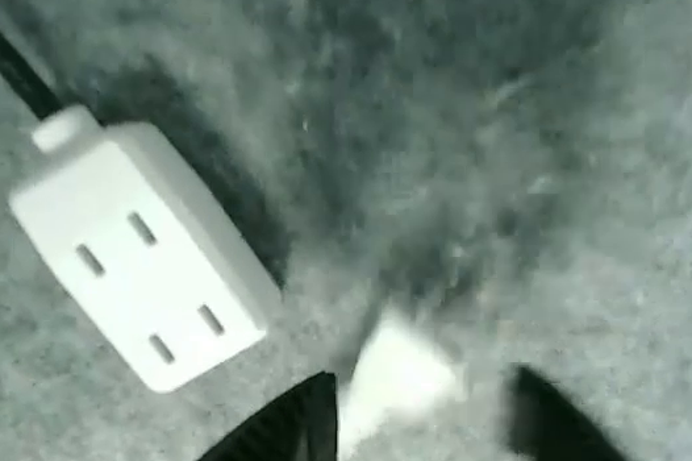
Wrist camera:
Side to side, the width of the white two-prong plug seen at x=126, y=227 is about 0.03 m.
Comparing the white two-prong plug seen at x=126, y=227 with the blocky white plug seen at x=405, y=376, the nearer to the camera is the white two-prong plug.
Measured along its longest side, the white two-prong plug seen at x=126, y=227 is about 0.06 m.
